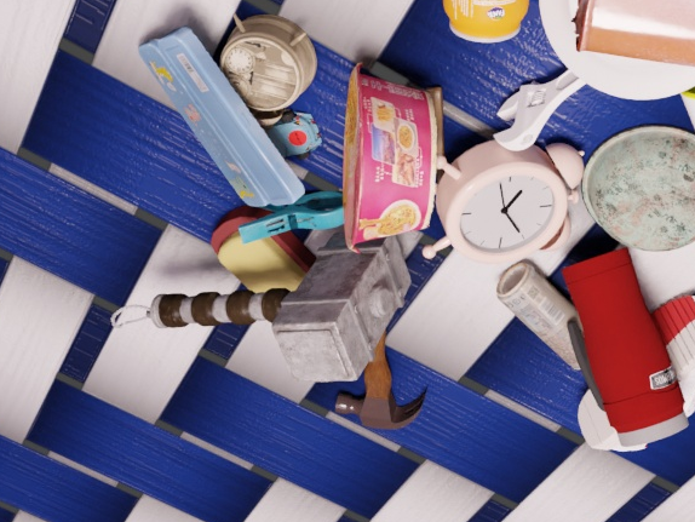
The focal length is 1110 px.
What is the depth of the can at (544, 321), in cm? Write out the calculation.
Edge pixels: (497, 282), (580, 365)
True size parallel to the image plane ≈ 13.3 cm
Apparent size = √((580 − 497)² + (365 − 282)²) = 117 px
Depth = focal length × true size ÷ apparent size = 1110 × 13.3 ÷ 117 = 126.2 cm
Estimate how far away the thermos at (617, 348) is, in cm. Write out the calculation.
Edge pixels: (590, 258), (653, 441)
True size parallel to the image plane ≈ 20.9 cm
Apparent size = √((653 − 590)² + (441 − 258)²) = 194 px
Depth = focal length × true size ÷ apparent size = 1110 × 20.9 ÷ 194 = 119.6 cm
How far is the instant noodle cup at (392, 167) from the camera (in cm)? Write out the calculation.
Edge pixels: (359, 63), (354, 249)
True size parallel to the image plane ≈ 18.4 cm
Apparent size = √((359 − 354)² + (249 − 63)²) = 186 px
Depth = focal length × true size ÷ apparent size = 1110 × 18.4 ÷ 186 = 109.8 cm
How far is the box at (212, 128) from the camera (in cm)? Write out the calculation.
Edge pixels: (160, 37), (280, 205)
True size parallel to the image plane ≈ 21.1 cm
Apparent size = √((280 − 160)² + (205 − 37)²) = 206 px
Depth = focal length × true size ÷ apparent size = 1110 × 21.1 ÷ 206 = 113.7 cm
